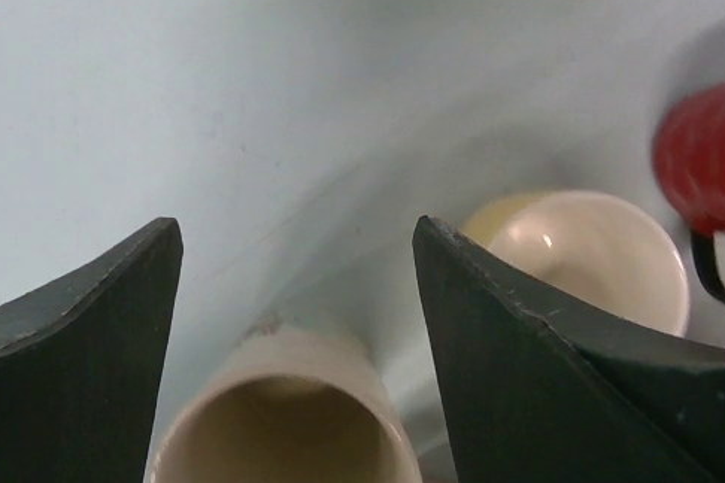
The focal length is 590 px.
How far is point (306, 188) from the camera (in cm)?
33.2
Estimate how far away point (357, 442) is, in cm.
28.8
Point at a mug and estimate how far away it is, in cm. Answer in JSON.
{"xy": [291, 436], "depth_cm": 31.5}
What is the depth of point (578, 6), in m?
0.323
